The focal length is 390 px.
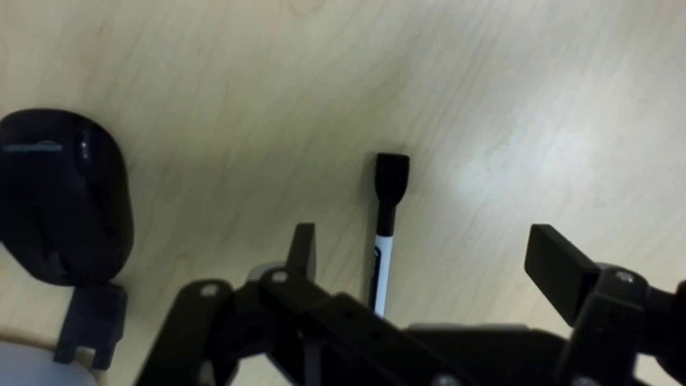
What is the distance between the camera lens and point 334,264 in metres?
0.238

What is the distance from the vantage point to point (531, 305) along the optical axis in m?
0.252

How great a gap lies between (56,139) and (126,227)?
0.180 ft

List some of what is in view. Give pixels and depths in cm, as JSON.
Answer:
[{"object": "marker", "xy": [390, 198], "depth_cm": 22.3}]

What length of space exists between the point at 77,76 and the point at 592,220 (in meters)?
0.305

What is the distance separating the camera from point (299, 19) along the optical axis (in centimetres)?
20.8

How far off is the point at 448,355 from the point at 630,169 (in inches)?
8.56

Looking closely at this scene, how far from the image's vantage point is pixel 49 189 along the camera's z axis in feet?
0.613

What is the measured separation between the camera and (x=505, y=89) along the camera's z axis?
0.223 metres

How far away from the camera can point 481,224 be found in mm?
239

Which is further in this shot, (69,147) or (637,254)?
(637,254)

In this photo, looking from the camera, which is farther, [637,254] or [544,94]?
[637,254]

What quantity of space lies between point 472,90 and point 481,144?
3.1cm

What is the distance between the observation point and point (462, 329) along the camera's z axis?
9.6 cm

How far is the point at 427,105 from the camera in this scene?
22.2 cm

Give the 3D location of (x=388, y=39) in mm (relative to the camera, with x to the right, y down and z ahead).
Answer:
(23, -84, 213)

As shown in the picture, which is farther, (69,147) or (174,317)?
(69,147)

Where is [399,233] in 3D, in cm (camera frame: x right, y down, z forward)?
(3.2, 2.3, 23.7)
